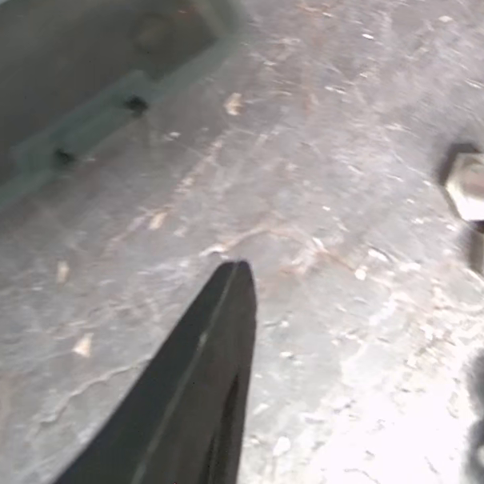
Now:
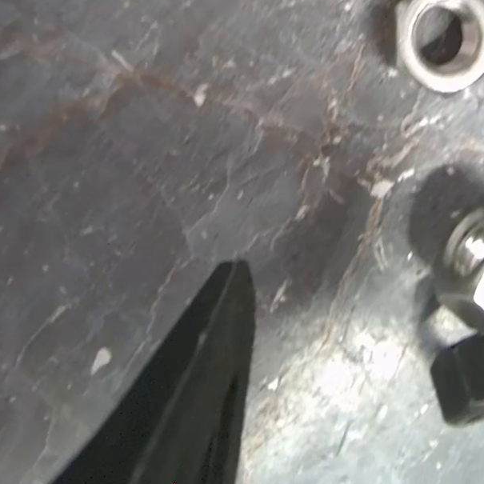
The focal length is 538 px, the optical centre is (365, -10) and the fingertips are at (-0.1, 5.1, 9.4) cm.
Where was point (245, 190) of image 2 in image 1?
[379, 341]
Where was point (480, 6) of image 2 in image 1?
out of view
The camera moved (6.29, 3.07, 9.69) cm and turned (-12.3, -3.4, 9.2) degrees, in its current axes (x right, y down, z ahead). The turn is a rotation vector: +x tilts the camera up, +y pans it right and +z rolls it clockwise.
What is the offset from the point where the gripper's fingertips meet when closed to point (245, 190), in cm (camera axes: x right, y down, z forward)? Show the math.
Same point in image 1: (379, 341)
Lens distortion: small
Corrected for the turn = (379, 341) rotated by (12.3, 3.4, -9.2) degrees = (450, 188)
Shift in x = 450 − 245 = 205 px
Pixels from centre = 450 − 365 = 85 px
Depth = (focal length × move right − pixels from centre × move ahead) / shift = (538 × 6.29 − 85 × 9.69) / 205 = (3384.02 − 823.65) / 205 = 2560.37 / 205 = 12.5 cm
Right of the camera ≈ -2.8 cm
Down from the camera ≈ 4.4 cm
Offset = (right, down, depth) − fingertips = (-2.8, 4.4, 12.5) − (-0.1, 5.1, 9.4) = (-2.7, -0.7, 3.1) cm
Would the fingertips close on that exact spot? no
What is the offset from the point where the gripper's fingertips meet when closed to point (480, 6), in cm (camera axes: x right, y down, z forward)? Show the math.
Same point in image 1: out of view, so can't triangulate
Estimated depth ≈ 12.4 cm
Right of the camera = (x − centre x) × depth / focal length = (480 − 365) × 12.4 / 538 = 2.7 cm
Down from the camera = (y − centre y) × depth / focal length = (6 − (-10)) × 12.4 / 538 = 0.4 cm
Offset = (right, down, depth) − fingertips = (2.7, 0.4, 12.4) − (-0.1, 5.1, 9.4) = (2.8, -4.7, 3.0) cm
Would the fingertips close on that exact spot? no
